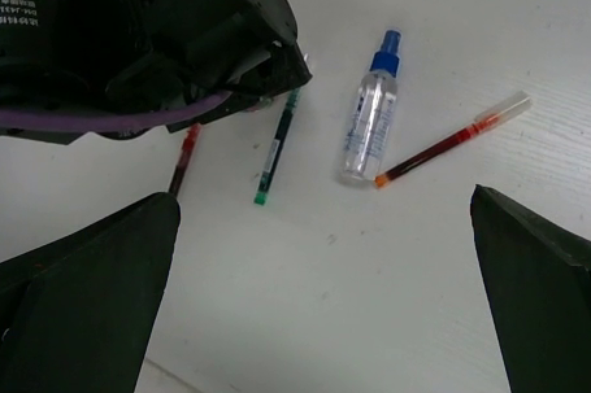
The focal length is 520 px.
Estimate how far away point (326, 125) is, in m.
0.449
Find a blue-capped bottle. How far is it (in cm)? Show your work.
Location: (366, 138)
Endpoints: (356, 179), (393, 30)
Span in the image = √((393 - 356)² + (179 - 30)²) = 154 px
Actual span ≈ 12.8 cm
Distance from the camera = focal length · actual span / span in the image = 520 · 12.8 / 154 = 43.2 cm
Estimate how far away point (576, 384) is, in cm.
8.4
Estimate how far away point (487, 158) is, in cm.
41.0
